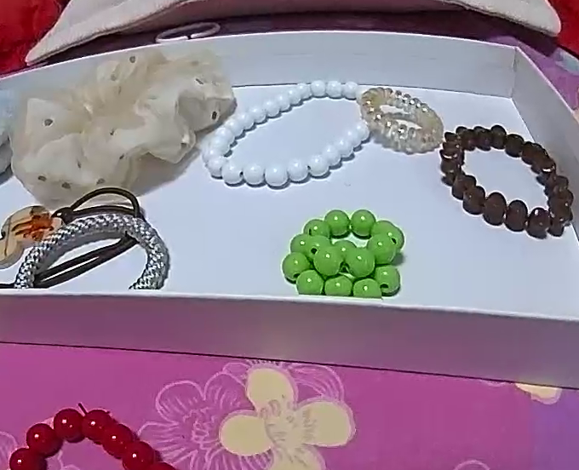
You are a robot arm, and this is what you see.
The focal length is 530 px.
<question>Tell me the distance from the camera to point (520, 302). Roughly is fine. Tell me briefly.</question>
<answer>Approximately 17 cm.</answer>
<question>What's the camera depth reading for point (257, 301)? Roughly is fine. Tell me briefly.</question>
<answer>Roughly 13 cm.</answer>
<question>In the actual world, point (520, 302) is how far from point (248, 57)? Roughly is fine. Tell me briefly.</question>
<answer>Roughly 21 cm in a straight line.</answer>
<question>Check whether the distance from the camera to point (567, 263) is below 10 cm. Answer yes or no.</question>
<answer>No.</answer>
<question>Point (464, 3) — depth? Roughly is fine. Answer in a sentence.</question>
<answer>I'd estimate 35 cm.</answer>
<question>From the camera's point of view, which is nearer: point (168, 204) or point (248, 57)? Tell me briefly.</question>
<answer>Point (168, 204).</answer>
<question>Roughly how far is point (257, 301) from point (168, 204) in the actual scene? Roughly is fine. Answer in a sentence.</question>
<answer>It's about 10 cm.</answer>
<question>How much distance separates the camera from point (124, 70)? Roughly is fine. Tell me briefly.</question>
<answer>Roughly 27 cm from the viewpoint.</answer>
